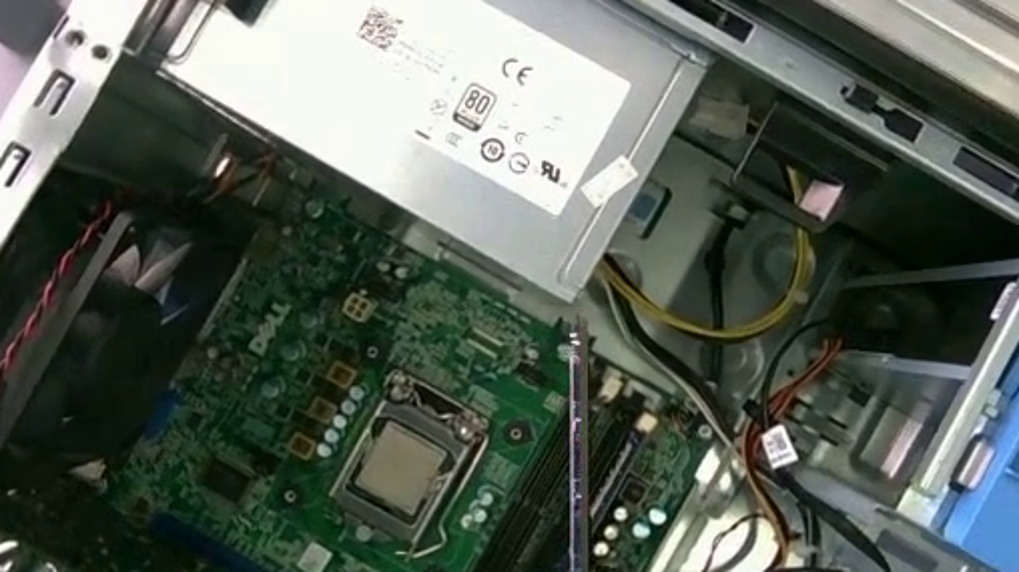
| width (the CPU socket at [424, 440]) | 4.8 cm |
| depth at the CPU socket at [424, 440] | 35.2 cm |
